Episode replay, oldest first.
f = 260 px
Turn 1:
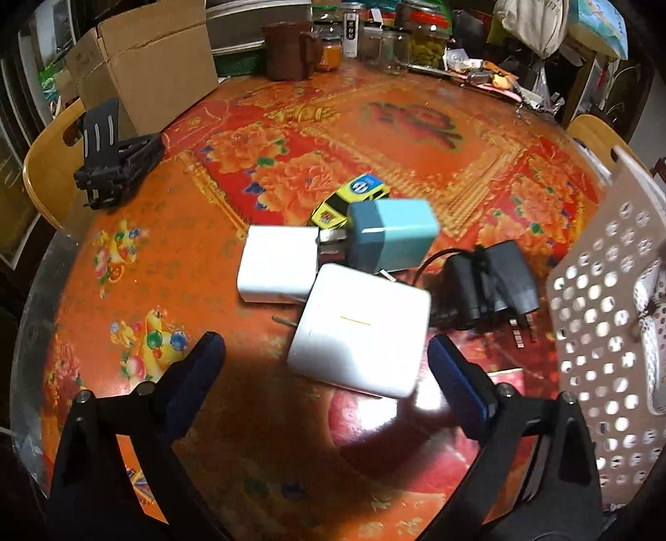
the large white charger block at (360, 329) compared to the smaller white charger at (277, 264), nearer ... The large white charger block
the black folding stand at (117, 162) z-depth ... 0.175 meters
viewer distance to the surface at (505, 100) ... 0.385 meters
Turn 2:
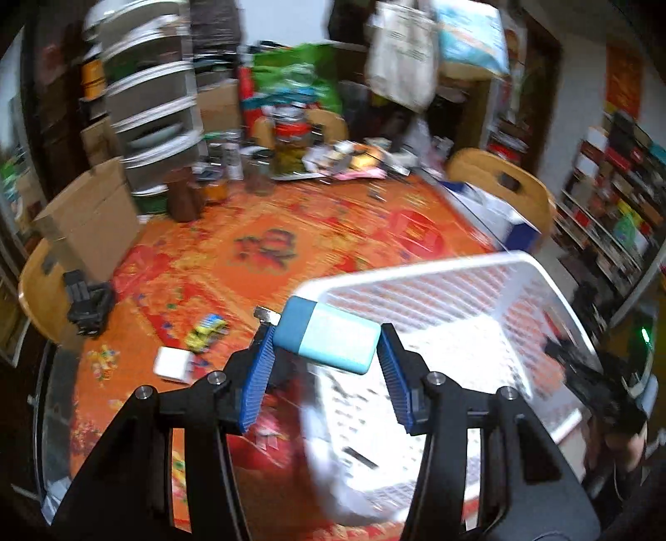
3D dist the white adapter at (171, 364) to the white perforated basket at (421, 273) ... 0.318 meters
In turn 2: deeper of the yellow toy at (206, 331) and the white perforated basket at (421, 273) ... The yellow toy
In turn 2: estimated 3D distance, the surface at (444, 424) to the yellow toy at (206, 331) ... 0.323 meters
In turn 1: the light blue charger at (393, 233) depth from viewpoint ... 0.123 meters
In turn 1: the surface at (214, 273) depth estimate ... 0.163 meters
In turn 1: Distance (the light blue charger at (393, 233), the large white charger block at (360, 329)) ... 0.049 meters
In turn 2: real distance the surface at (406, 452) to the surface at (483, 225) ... 0.522 meters
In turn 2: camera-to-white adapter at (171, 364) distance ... 0.266 meters
